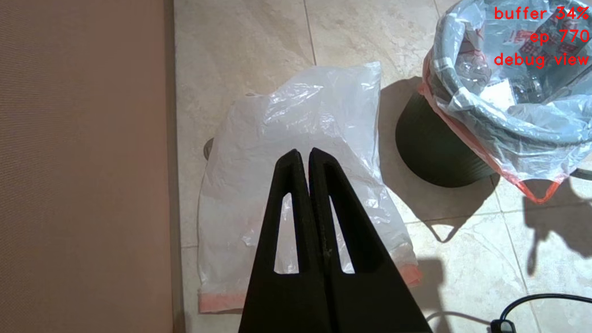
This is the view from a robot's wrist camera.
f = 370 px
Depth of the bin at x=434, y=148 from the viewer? 65.7 centimeters
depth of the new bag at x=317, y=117 53.1 centimeters
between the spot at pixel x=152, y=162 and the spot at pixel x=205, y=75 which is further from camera the spot at pixel x=205, y=75
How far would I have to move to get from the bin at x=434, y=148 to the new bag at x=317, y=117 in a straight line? 24.5 centimeters
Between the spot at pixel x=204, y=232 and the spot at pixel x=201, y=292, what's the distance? 9.8 centimeters
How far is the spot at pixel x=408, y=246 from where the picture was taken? 54.2 centimeters
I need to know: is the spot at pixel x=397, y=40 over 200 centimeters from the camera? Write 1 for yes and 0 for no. 0
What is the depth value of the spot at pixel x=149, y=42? 59.2 centimeters
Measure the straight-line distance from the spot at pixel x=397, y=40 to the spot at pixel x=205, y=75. 43.7 centimeters
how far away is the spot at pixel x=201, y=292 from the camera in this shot 58.2 centimeters
